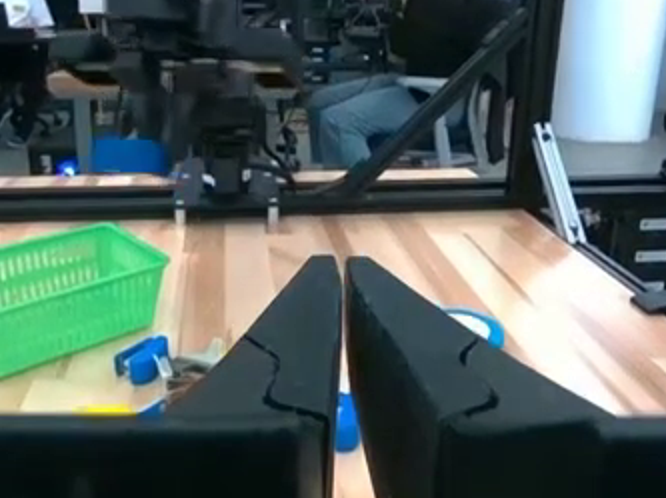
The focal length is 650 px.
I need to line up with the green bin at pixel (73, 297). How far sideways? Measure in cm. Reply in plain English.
Compared with the fingertips, the green bin sits off to the side by 15.9cm left.
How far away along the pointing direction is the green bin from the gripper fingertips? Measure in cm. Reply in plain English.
Measured along the approach axis, the fingertips are short of the green bin by 29.9cm.
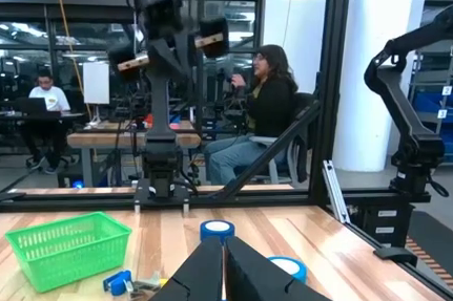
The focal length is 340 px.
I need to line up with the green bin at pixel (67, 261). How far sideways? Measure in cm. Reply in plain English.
Compared with the fingertips, the green bin sits off to the side by 17.5cm left.
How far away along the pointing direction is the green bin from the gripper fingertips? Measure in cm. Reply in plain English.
Measured along the approach axis, the fingertips are short of the green bin by 29.1cm.
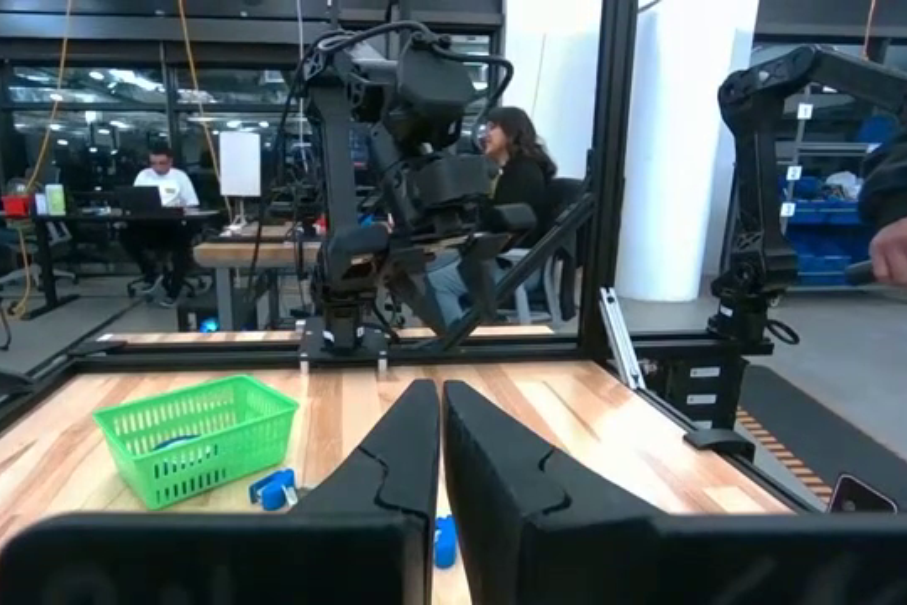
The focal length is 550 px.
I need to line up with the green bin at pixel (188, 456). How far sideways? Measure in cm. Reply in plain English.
Compared with the fingertips, the green bin sits off to the side by 17.6cm left.
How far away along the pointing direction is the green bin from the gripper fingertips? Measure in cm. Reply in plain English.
Measured along the approach axis, the fingertips are short of the green bin by 27.7cm.
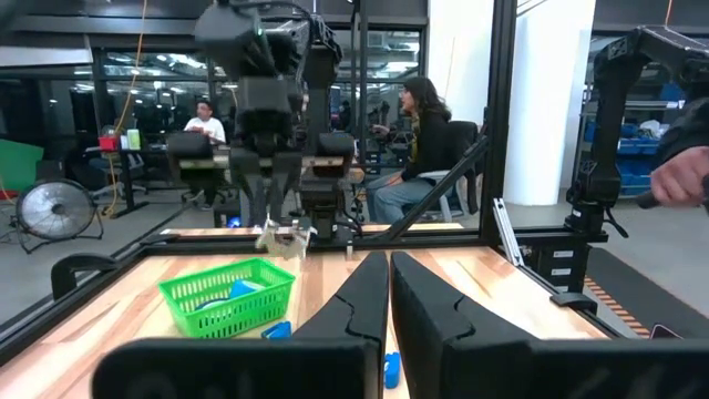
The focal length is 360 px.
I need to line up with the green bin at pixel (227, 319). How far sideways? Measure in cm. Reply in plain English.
Compared with the fingertips, the green bin sits off to the side by 17.1cm left.
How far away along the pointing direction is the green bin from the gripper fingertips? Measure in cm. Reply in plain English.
Measured along the approach axis, the fingertips are short of the green bin by 27.0cm.
